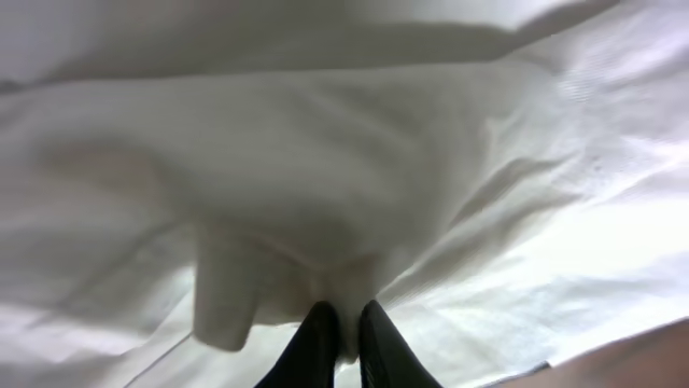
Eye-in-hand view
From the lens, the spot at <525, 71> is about 8.8 cm away.
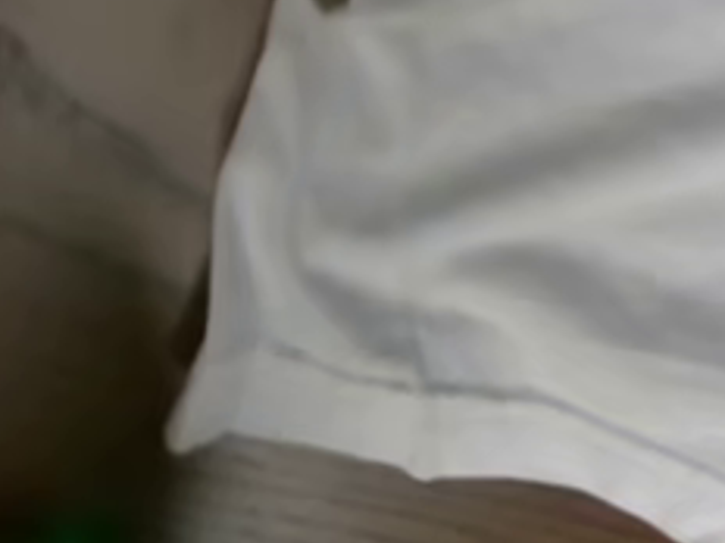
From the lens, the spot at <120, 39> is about 15.6 cm away.
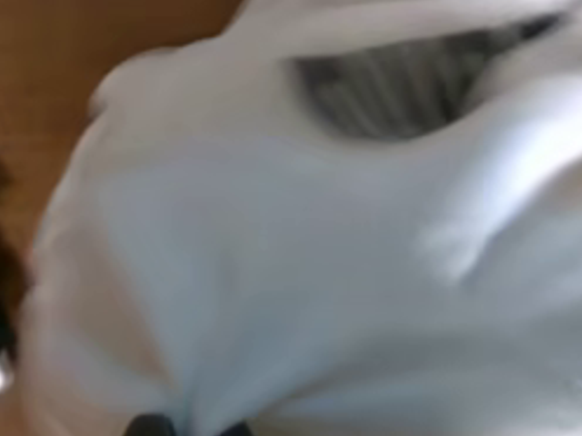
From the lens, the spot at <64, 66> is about 40.1 cm away.
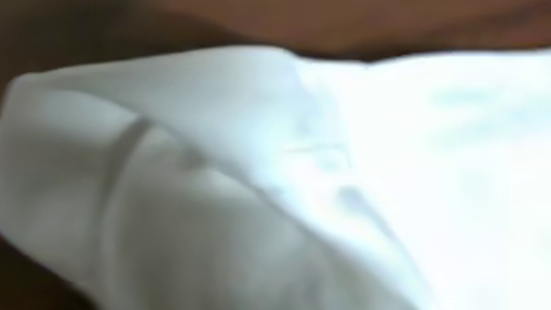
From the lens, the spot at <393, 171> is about 11.6 cm away.
